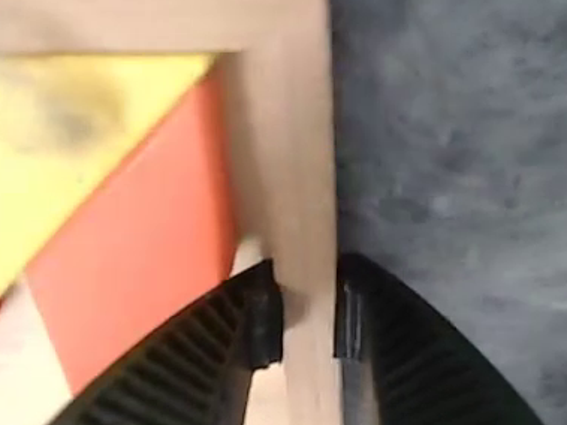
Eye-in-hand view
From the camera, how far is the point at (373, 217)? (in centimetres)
Approximately 11.8 cm.

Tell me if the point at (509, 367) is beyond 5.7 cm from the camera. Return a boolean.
True

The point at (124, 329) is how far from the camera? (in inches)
Approximately 5.1 in.

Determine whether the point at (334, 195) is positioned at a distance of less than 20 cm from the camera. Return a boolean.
True

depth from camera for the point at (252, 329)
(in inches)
Approximately 4.5 in.

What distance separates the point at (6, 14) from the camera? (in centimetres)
Approximately 9.7 cm.

